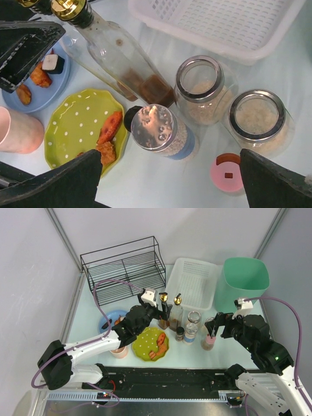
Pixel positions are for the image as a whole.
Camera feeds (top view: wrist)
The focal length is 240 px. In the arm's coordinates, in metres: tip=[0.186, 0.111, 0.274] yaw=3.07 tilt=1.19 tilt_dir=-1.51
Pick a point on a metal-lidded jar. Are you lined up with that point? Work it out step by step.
Metal-lidded jar: at (161, 130)
Going straight down, the gripper lands at: (212, 173)
Offset right in the image ~ -0.051 m
Offset up in the image ~ 0.049 m
Image right, in the arm's axes = (cos(yaw), sin(yaw)) = (cos(3.07), sin(3.07)) = (-0.997, 0.072)
Image up, in the arm's axes = (-sin(yaw), cos(yaw)) = (-0.072, -0.997)
Move = offset right * image right + offset up * image up = -0.051 * (-0.997, 0.072) + 0.049 * (-0.072, -0.997) = (0.047, -0.053) m
New position = tip + move = (0.186, 0.111) + (0.047, -0.053) = (0.233, 0.058) m
Distance to move = sqrt(0.047**2 + (-0.053)**2) = 0.071 m
Lined up (within 0.02 m)? 0.071 >= 0.02, so no
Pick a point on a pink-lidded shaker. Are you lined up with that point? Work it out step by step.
Pink-lidded shaker: at (227, 173)
Going straight down, the gripper lands at: (212, 173)
Offset right in the image ~ 0.018 m
Offset up in the image ~ -0.001 m
Image right, in the arm's axes = (cos(yaw), sin(yaw)) = (cos(3.07), sin(3.07)) = (-0.997, 0.072)
Image up, in the arm's axes = (-sin(yaw), cos(yaw)) = (-0.072, -0.997)
Move = offset right * image right + offset up * image up = 0.018 * (-0.997, 0.072) + (-0.001) * (-0.072, -0.997) = (-0.018, 0.002) m
New position = tip + move = (0.186, 0.111) + (-0.018, 0.002) = (0.168, 0.113) m
Distance to move = sqrt((-0.018)**2 + 0.002**2) = 0.018 m
Lined up (within 0.02 m)? 0.018 < 0.02, so yes
